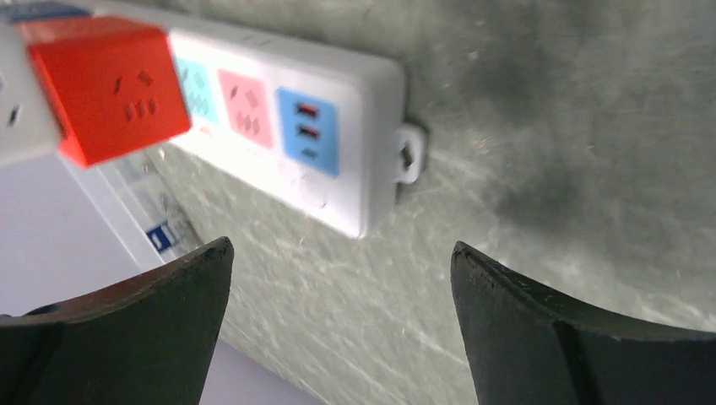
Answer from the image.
| the plug seen at <28, 124> left/right of gripper | left |
| the red adapter seen at <100, 56> left/right of gripper | left |
| gripper advance to level with the plug seen at <28, 124> | 43 mm |
